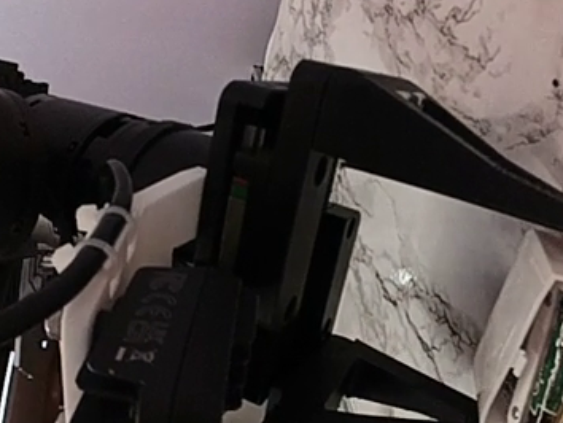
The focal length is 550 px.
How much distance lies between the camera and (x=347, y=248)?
188 millimetres

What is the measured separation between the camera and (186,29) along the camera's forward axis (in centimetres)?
66.6

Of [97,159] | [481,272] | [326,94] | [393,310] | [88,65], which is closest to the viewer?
[326,94]

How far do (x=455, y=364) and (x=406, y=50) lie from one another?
0.159 metres

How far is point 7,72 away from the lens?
0.213 m

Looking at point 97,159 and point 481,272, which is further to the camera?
point 481,272

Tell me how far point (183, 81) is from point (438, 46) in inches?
20.58

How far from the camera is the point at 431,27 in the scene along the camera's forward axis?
24.3cm

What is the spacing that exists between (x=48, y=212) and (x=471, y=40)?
174 mm

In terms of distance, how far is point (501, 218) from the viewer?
18.2 centimetres

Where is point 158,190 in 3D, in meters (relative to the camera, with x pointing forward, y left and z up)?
(0.152, 0.035, 0.006)

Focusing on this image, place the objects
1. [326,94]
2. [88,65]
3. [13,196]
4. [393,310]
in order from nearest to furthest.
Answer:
[326,94], [13,196], [393,310], [88,65]

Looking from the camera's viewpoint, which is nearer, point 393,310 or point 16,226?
point 16,226

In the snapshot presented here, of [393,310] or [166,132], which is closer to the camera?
[166,132]

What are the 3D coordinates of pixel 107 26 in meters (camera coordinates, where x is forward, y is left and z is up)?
(0.650, 0.223, 0.235)

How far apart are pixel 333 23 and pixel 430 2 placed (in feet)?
0.528

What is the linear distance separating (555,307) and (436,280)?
9.2 centimetres

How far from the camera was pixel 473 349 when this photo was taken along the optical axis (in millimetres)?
191

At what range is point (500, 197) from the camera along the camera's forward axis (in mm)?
125

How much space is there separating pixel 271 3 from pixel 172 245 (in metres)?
0.571

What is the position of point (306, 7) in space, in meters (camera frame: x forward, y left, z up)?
(0.480, -0.020, 0.187)

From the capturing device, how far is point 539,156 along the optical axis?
16.4 centimetres

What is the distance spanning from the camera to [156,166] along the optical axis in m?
0.162
